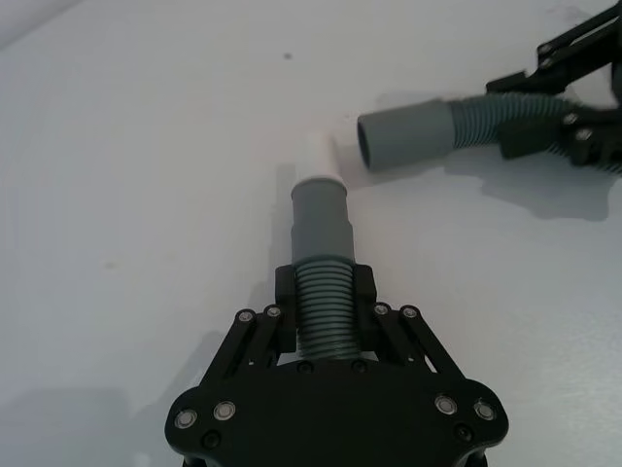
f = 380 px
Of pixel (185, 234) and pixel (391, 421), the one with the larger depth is pixel (185, 234).
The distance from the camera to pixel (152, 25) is 199 mm.
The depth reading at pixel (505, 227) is 167 mm.
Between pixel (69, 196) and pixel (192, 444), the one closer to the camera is pixel (192, 444).
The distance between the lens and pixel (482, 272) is 154 mm.
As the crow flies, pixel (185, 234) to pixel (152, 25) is 127 mm.
